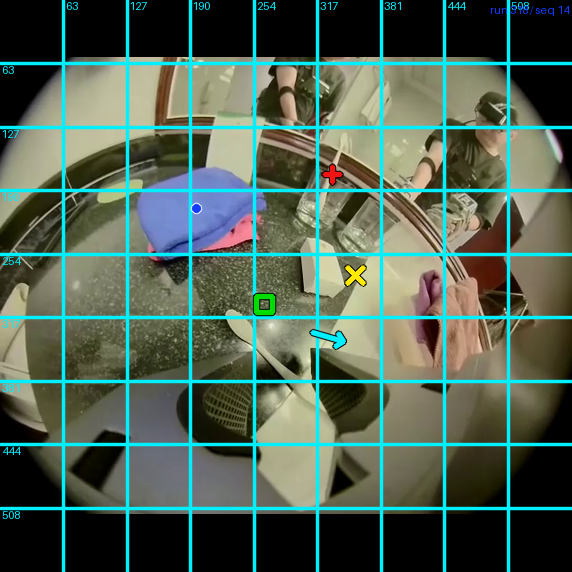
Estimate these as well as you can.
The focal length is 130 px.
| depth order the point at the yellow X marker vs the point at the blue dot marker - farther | the point at the yellow X marker |
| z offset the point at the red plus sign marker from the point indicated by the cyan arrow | 6.0 centimetres |
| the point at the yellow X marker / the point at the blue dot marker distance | 24.6 centimetres |
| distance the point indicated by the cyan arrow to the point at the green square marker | 9.7 centimetres |
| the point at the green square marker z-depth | 13.1 centimetres |
